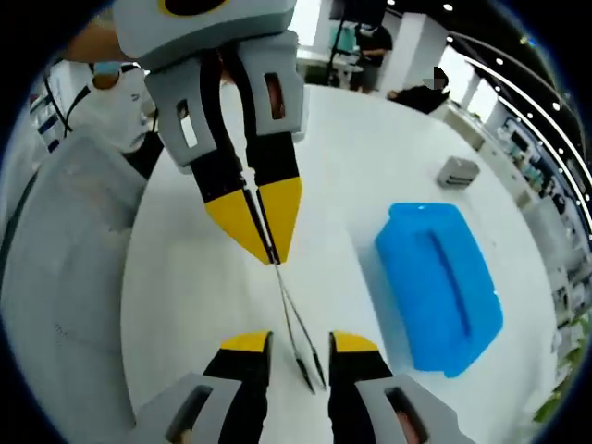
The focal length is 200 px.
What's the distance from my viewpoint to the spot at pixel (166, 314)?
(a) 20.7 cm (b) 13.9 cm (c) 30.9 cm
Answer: (b)
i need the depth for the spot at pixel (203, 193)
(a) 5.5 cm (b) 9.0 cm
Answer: (b)
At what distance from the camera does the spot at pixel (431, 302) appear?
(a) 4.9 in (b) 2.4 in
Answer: (a)
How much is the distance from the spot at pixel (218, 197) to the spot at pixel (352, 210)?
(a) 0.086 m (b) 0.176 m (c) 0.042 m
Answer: (b)
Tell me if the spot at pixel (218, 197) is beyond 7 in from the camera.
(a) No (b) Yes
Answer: (a)
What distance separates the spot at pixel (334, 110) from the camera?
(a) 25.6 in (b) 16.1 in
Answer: (b)
